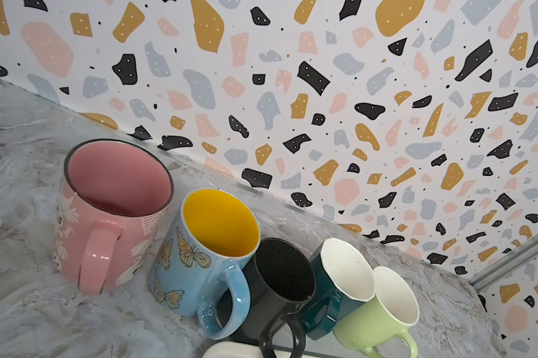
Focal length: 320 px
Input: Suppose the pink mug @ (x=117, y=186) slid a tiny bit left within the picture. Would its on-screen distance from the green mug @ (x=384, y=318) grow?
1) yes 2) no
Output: 1) yes
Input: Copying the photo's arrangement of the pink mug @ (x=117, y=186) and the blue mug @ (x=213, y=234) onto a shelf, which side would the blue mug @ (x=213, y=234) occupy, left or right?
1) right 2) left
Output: 1) right
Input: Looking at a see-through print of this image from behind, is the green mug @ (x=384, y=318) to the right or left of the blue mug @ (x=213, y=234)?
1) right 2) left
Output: 2) left
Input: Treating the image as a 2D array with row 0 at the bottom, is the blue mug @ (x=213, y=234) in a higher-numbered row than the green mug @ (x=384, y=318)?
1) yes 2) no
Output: 1) yes
